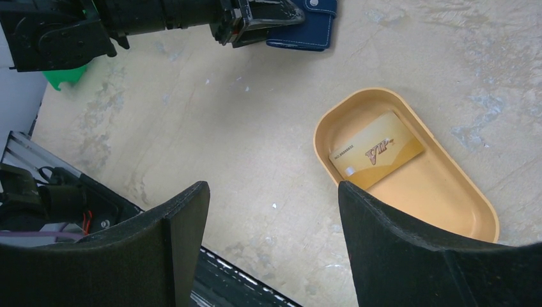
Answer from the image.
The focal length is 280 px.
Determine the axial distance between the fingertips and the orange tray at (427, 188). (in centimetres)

7.2

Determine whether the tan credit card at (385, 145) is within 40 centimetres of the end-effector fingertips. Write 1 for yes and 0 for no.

1

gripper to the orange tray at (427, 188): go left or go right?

right

